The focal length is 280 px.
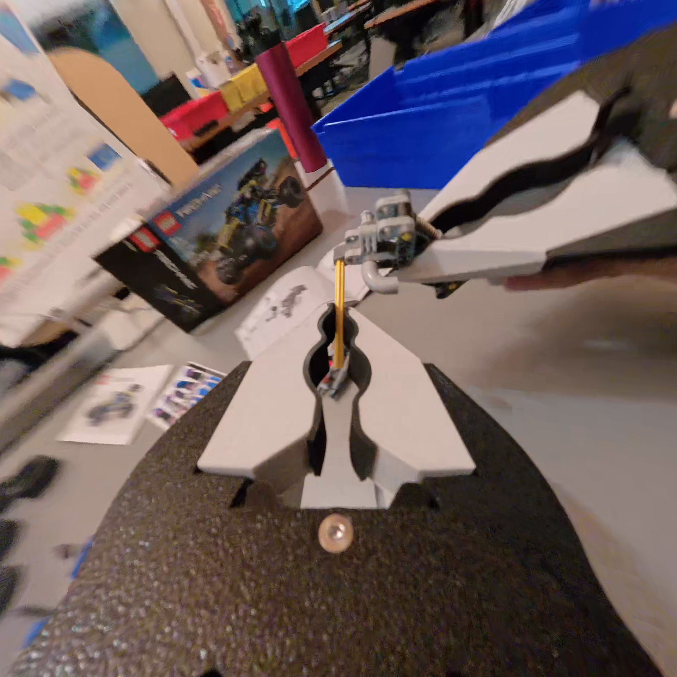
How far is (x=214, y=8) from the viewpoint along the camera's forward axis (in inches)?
191.05

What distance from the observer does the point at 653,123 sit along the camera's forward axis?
10.6 centimetres

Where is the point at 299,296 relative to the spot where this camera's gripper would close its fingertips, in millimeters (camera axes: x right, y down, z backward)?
(-44, -33, -172)

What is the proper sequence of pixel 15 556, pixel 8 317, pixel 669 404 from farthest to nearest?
1. pixel 8 317
2. pixel 15 556
3. pixel 669 404

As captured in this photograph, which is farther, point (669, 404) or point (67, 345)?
point (67, 345)

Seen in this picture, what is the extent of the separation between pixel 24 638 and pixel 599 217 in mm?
461

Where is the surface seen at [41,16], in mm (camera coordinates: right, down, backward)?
(-4553, -4942, -4358)

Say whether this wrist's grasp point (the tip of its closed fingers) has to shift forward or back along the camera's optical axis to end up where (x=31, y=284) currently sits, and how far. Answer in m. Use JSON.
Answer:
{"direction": "forward", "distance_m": 0.195}

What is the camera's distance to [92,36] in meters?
4.771

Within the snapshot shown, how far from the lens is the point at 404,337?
0.264 meters

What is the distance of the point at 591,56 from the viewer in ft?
1.400

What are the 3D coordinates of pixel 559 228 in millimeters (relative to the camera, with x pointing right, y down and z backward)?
(85, -42, -109)

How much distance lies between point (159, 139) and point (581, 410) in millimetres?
558

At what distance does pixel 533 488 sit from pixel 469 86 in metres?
0.596

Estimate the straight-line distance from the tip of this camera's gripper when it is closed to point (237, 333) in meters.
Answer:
0.249

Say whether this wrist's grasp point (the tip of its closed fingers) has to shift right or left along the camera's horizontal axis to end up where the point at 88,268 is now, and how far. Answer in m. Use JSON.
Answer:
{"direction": "left", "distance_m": 0.324}

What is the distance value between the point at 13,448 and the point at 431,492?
594mm

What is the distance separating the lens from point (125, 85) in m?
0.375

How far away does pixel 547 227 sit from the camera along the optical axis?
11.1 centimetres

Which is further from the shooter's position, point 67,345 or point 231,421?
point 67,345

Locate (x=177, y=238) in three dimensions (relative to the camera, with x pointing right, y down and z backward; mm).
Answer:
(-189, -118, -333)

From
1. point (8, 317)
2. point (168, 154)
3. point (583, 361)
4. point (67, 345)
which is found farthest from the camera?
point (67, 345)

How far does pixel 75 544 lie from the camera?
26.1 centimetres

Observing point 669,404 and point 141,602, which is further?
point 669,404

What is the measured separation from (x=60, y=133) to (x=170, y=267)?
8.59 inches

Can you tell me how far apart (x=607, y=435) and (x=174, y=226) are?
423mm

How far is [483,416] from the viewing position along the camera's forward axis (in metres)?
0.077
